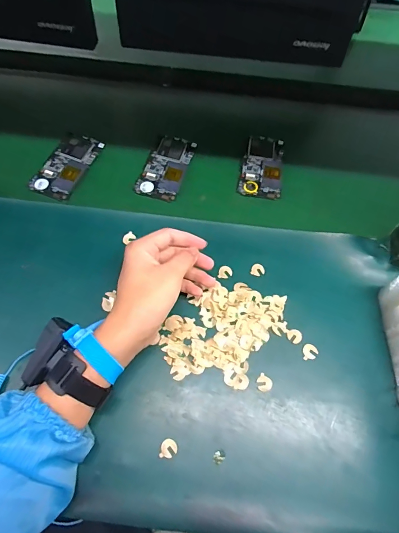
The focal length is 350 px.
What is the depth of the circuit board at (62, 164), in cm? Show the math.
Endpoints: (86, 136), (45, 195)
Actual size ≈ 11.1 cm
Size in the image = √((86 − 45)² + (195 − 136)²) = 72 px
Depth = focal length × actual size / size in the image = 350 × 11.1 / 72 = 54.0 cm
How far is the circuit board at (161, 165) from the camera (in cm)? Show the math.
Endpoints: (177, 137), (153, 197)
Actual size ≈ 10.1 cm
Size in the image = √((177 − 153)² + (197 − 137)²) = 65 px
Depth = focal length × actual size / size in the image = 350 × 10.1 / 65 = 54.4 cm
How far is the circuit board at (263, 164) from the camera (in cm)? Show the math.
Endpoints: (260, 136), (260, 197)
Actual size ≈ 9.7 cm
Size in the image = 197 − 136 = 61 px
Depth = focal length × actual size / size in the image = 350 × 9.7 / 61 = 55.7 cm
